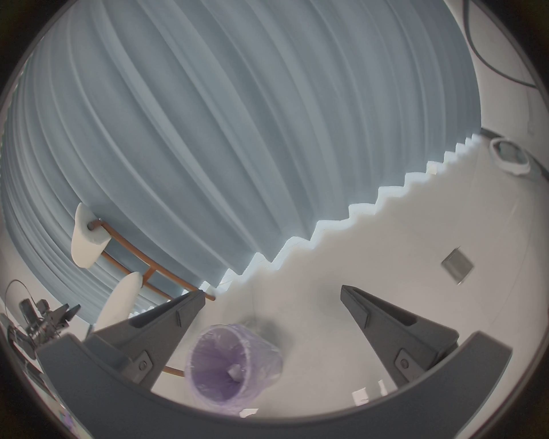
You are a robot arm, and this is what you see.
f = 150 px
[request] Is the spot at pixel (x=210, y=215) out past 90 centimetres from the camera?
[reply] No.
